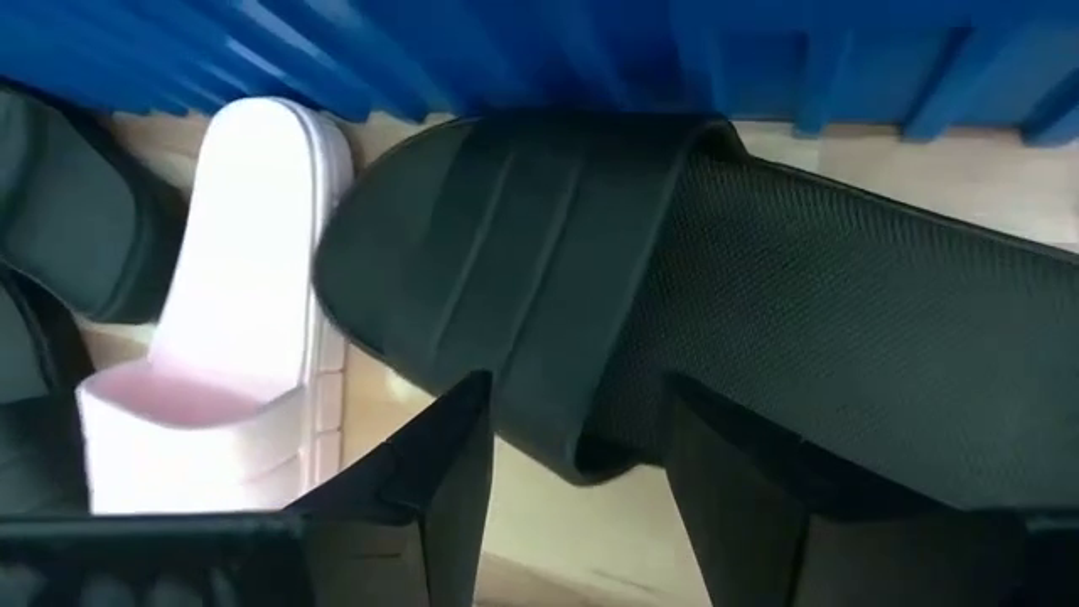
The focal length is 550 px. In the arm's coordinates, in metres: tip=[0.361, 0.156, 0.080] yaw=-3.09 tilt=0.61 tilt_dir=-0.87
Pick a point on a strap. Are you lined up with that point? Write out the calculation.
Strap: at (526, 267)
Going straight down, the gripper lands at: (659, 381)
Gap right in the picture ≈ -0.028 m
Gap up in the picture ≈ 0.032 m
Picture right, in the arm's axes = (cos(yaw), sin(yaw)) = (cos(-3.09), sin(-3.09)) = (-0.999, -0.052)
Picture up, in the arm's axes = (-sin(yaw), cos(yaw)) = (0.052, -0.999)
Move = gap right * picture right + gap up * picture up = -0.028 * (-0.999, -0.052) + 0.032 * (0.052, -0.999) = (0.030, -0.031) m
Target = tip + move = (0.361, 0.156) + (0.030, -0.031) = (0.391, 0.125) m
Length of the move = sqrt(0.030^2 + (-0.031)^2) = 0.043 m
Lined up (within 0.02 m)? 0.043 >= 0.02, so no
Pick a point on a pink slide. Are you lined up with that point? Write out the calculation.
Pink slide: at (211, 418)
Going straight down, the gripper lands at: (659, 381)
Gap right in the picture ≈ -0.159 m
Gap up in the picture ≈ -0.017 m
Picture right, in the arm's axes = (cos(yaw), sin(yaw)) = (cos(-3.09), sin(-3.09)) = (-0.999, -0.052)
Picture up, in the arm's axes = (-sin(yaw), cos(yaw)) = (0.052, -0.999)
Move = gap right * picture right + gap up * picture up = -0.159 * (-0.999, -0.052) + (-0.017) * (0.052, -0.999) = (0.158, 0.025) m
Target = tip + move = (0.361, 0.156) + (0.158, 0.025) = (0.519, 0.181) m
Length of the move = sqrt(0.158^2 + 0.025^2) = 0.160 m
Lined up (within 0.02 m)? 0.160 >= 0.02, so no
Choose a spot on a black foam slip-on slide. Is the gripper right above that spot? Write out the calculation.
Black foam slip-on slide: at (91, 213)
Going straight down, the gripper lands at: (659, 381)
Gap right in the picture ≈ -0.290 m
Gap up in the picture ≈ 0.081 m
Picture right, in the arm's axes = (cos(yaw), sin(yaw)) = (cos(-3.09), sin(-3.09)) = (-0.999, -0.052)
Picture up, in the arm's axes = (-sin(yaw), cos(yaw)) = (0.052, -0.999)
Move = gap right * picture right + gap up * picture up = -0.290 * (-0.999, -0.052) + 0.081 * (0.052, -0.999) = (0.294, -0.066) m
Target = tip + move = (0.361, 0.156) + (0.294, -0.066) = (0.655, 0.090) m
Length of the move = sqrt(0.294^2 + (-0.066)^2) = 0.301 m
Lined up (within 0.02 m)? 0.301 >= 0.02, so no
